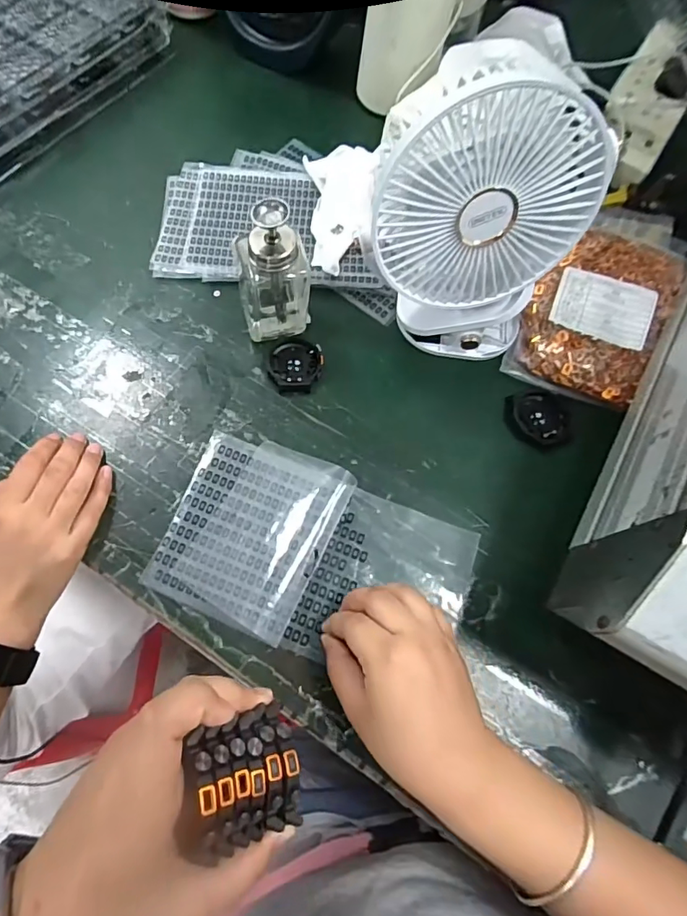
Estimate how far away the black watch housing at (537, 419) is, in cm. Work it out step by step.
Opposite edges: (512, 417), (569, 417)
Real size: about 4.9 cm
Size in the image = 569 - 512 = 57 px
Focal length: about 490 px
Distance = focal length * real size / size in the image = 490 * 4.9 / 57 = 42.1 cm
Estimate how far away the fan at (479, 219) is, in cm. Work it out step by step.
Opposite edges: (573, 80), (404, 335)
Real size: about 22.9 cm
Size in the image = sqrt((573 - 404)^2 + (335 - 80)^2) = 306 px
Distance = focal length * real size / size in the image = 490 * 22.9 / 306 = 36.7 cm
